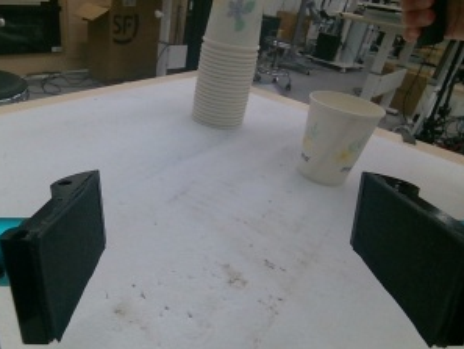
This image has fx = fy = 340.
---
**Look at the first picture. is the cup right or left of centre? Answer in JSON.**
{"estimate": "right"}

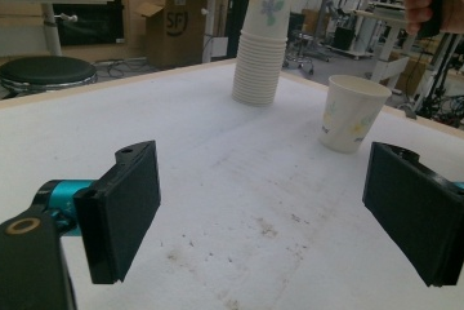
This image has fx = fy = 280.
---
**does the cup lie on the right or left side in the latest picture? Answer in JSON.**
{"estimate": "right"}

